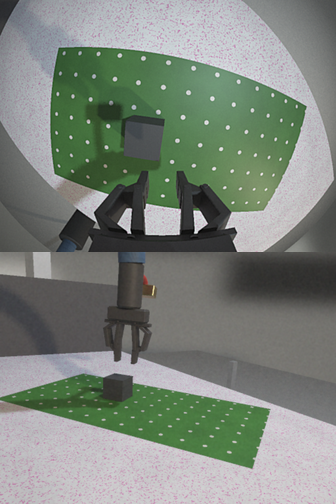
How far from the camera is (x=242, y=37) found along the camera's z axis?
0.18 m

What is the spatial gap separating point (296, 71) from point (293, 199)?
0.33 m

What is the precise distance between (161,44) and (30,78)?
0.27m

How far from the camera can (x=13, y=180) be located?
1.30 metres

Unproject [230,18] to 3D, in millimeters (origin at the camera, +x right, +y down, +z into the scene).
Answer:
(102, -172, 176)

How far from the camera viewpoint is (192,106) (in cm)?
21.0

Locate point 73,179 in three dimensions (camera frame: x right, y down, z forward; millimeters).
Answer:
(-193, 109, 242)

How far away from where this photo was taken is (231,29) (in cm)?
18.1

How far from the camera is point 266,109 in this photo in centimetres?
21.0

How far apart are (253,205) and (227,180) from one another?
120mm

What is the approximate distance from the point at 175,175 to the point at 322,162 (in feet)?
1.42

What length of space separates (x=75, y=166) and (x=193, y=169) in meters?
0.22

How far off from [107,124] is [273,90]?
28.3 cm

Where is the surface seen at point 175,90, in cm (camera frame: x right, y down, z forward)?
(1.0, -5.1, 20.4)

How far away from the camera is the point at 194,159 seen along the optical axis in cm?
22.9

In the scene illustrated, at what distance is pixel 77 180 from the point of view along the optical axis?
24.2 cm

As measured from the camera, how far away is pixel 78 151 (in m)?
0.23

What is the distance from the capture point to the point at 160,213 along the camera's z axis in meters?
0.26
